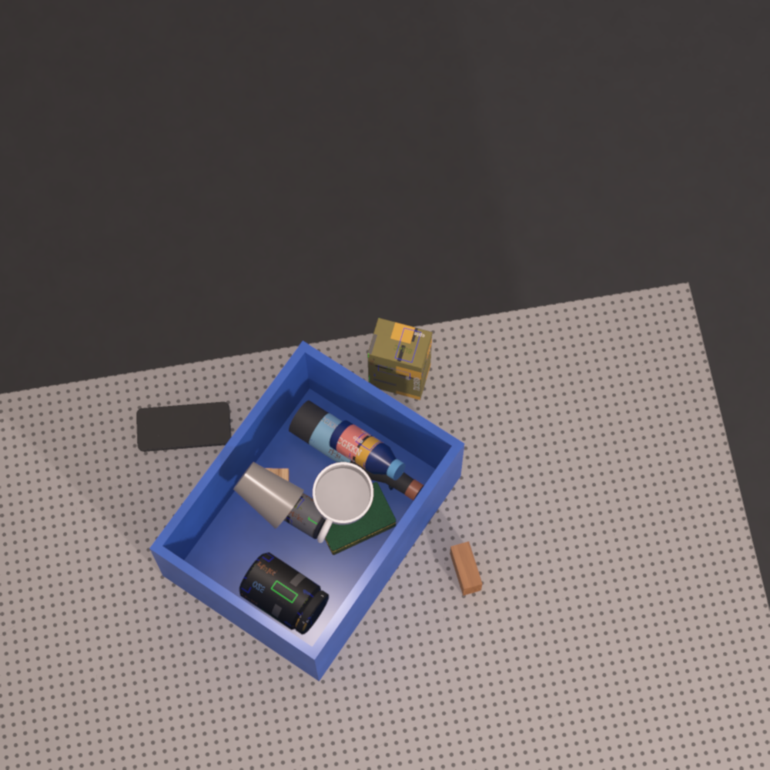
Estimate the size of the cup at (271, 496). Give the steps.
Actual size ≈ 8.8 cm
Edges: (243, 475), (290, 510)
Size in pixels = √((290 − 243)² + (510 − 475)²) = 59 px
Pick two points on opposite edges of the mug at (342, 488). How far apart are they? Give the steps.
Actual size ≈ 9.5 cm
Edges: (340, 462), (346, 524)
Size in pixels = √((346 − 340)² + (524 − 462)²) = 62 px
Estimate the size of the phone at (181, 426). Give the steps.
Actual size ≈ 15.0 cm
Edges: (137, 430), (230, 422)
Size in pixels = √((230 − 137)² + (430 − 422)²) = 93 px
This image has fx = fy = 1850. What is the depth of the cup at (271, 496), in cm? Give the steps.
Depth = focal length × actual size ÷ size in pixels = 1850 × 8.8 ÷ 59 = 275.9 cm
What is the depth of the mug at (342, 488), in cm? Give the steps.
Depth = focal length × actual size ÷ size in pixels = 1850 × 9.5 ÷ 62 = 283.5 cm
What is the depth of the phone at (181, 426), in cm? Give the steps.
Depth = focal length × actual size ÷ size in pixels = 1850 × 15.0 ÷ 93 = 298.4 cm
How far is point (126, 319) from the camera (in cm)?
376.7
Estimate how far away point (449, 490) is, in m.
2.955
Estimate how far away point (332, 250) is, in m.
3.817
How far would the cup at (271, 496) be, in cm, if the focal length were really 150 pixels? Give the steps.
Depth = focal length × actual size ÷ size in pixels = 150 × 8.8 ÷ 59 = 22.4 cm
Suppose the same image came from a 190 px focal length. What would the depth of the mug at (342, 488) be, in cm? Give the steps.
Depth = focal length × actual size ÷ size in pixels = 190 × 9.5 ÷ 62 = 29.1 cm
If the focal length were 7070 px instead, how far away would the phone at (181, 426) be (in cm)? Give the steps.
Depth = focal length × actual size ÷ size in pixels = 7070 × 15.0 ÷ 93 = 1140.3 cm
